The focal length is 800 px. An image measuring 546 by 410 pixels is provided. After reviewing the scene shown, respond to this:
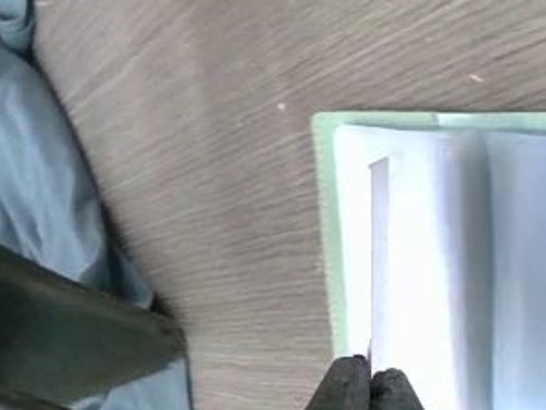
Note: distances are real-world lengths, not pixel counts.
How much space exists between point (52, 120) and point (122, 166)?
3.46 inches

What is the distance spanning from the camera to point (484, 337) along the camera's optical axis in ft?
0.656

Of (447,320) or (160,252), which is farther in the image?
(160,252)

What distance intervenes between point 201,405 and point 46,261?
0.162 metres

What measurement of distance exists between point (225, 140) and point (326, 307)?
8.9 centimetres

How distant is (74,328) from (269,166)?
98 mm

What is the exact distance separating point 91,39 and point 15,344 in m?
0.242

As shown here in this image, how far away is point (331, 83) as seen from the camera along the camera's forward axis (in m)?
0.263

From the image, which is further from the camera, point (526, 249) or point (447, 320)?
point (447, 320)

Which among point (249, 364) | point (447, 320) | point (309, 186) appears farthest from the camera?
point (249, 364)

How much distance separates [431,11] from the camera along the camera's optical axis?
0.217 meters

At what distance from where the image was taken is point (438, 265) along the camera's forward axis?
20.9 cm

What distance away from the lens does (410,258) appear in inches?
8.69

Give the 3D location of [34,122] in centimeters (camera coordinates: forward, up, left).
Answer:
(50.5, 4.7, 14.0)

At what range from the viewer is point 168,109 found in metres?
0.378

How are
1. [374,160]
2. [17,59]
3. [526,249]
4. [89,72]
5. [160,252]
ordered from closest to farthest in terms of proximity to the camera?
[526,249]
[374,160]
[160,252]
[89,72]
[17,59]

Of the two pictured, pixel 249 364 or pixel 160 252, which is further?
pixel 160 252

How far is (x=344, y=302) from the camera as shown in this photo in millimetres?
268

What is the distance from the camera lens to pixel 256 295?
0.329 metres

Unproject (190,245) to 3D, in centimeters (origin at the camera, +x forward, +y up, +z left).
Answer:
(37.9, -2.0, 3.7)

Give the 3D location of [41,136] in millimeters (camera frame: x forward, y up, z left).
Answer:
(499, 38, 134)

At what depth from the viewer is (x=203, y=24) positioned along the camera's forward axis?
13.23 inches

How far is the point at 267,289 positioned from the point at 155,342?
87mm
